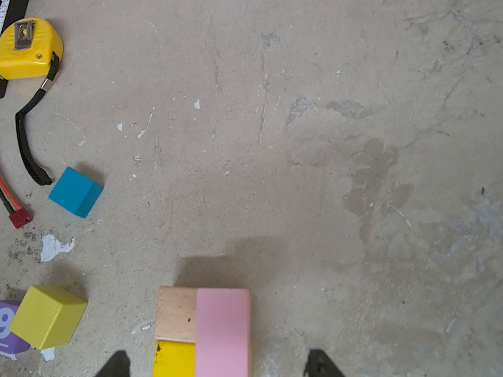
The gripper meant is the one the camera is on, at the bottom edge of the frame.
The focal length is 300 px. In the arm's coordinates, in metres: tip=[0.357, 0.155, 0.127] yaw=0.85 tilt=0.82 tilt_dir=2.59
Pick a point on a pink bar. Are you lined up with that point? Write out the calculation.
Pink bar: pixel (222, 351)
Spot straight below the gripper: (237, 345)
Error right in the image ≈ -0.008 m
Error up in the image ≈ -0.003 m
Image right, in the arm's axes = (cos(yaw), sin(yaw)) = (cos(0.85), sin(0.85)) = (0.660, 0.751)
Image up, in the arm's axes = (-sin(yaw), cos(yaw)) = (-0.751, 0.660)
Move = error right × image right + error up × image up = -0.008 × (0.660, 0.751) + (-0.003) × (-0.751, 0.660) = (-0.003, -0.008) m
Goal = tip + move = (0.357, 0.155) + (-0.003, -0.008) = (0.354, 0.147) m
Length of the move = √((-0.003)² + (-0.008)²) = 0.009 m
Lined up (within 0.02 m)? 0.009 < 0.02, so yes
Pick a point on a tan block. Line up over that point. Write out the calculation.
Tan block: pixel (177, 314)
Spot straight below the gripper: (237, 345)
Error right in the image ≈ -0.039 m
Error up in the image ≈ 0.014 m
Image right, in the arm's axes = (cos(yaw), sin(yaw)) = (cos(0.85), sin(0.85)) = (0.660, 0.751)
Image up, in the arm's axes = (-sin(yaw), cos(yaw)) = (-0.751, 0.660)
Move = error right × image right + error up × image up = -0.039 × (0.660, 0.751) + 0.014 × (-0.751, 0.660) = (-0.036, -0.020) m
Goal = tip + move = (0.357, 0.155) + (-0.036, -0.020) = (0.321, 0.135) m
Length of the move = √((-0.036)² + (-0.020)²) = 0.041 m
Already lined up (within 0.02 m)? 0.041 ≥ 0.02, so no
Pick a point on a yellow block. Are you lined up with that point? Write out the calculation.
Yellow block: pixel (174, 368)
Spot straight below the gripper: (237, 345)
Error right in the image ≈ -0.040 m
Error up in the image ≈ -0.014 m
Image right, in the arm's axes = (cos(yaw), sin(yaw)) = (cos(0.85), sin(0.85)) = (0.660, 0.751)
Image up, in the arm's axes = (-sin(yaw), cos(yaw)) = (-0.751, 0.660)
Move = error right × image right + error up × image up = -0.040 × (0.660, 0.751) + (-0.014) × (-0.751, 0.660) = (-0.016, -0.039) m
Goal = tip + move = (0.357, 0.155) + (-0.016, -0.039) = (0.341, 0.116) m
Length of the move = √((-0.016)² + (-0.039)²) = 0.042 m
Lined up (within 0.02 m)? 0.042 ≥ 0.02, so no
